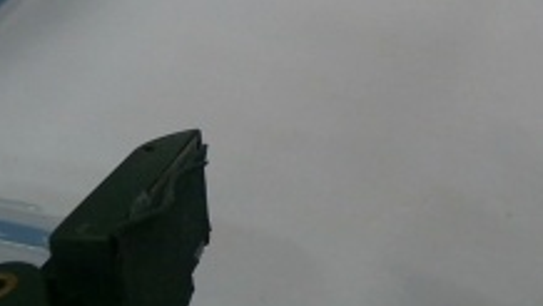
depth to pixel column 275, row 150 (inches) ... 7
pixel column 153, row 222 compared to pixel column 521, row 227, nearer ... pixel column 153, row 222
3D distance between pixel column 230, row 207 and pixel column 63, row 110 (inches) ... 3
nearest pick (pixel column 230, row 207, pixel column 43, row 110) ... pixel column 230, row 207
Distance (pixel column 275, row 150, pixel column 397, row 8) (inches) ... 3
